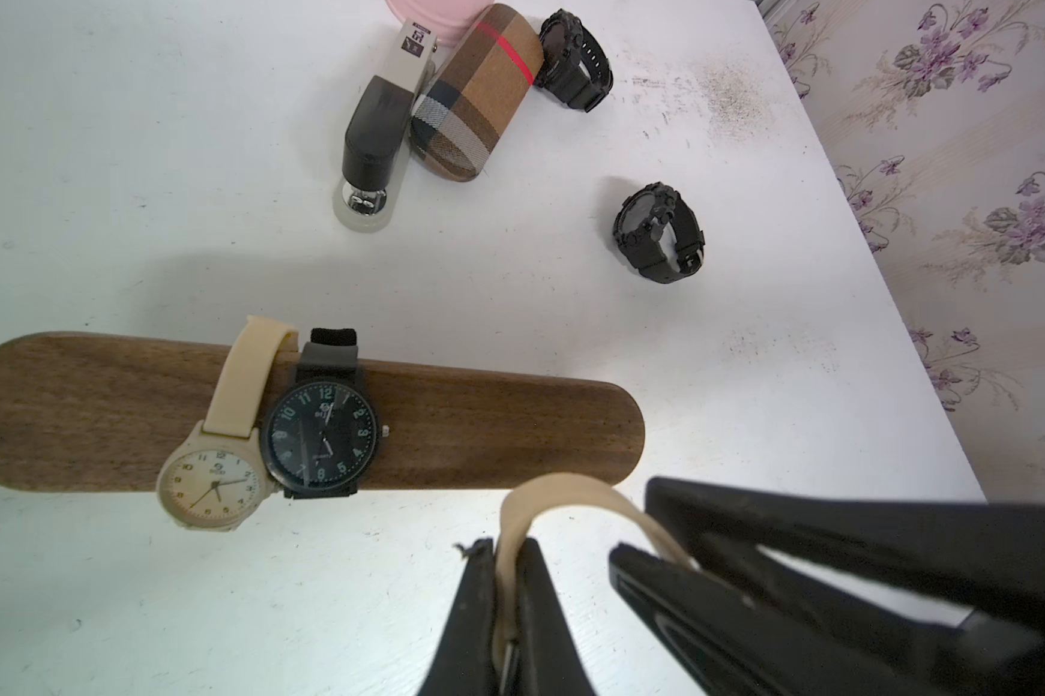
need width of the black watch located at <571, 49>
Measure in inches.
2.9 inches

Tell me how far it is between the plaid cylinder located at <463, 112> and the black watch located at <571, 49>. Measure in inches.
4.6 inches

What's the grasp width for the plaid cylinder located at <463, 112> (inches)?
2.3 inches

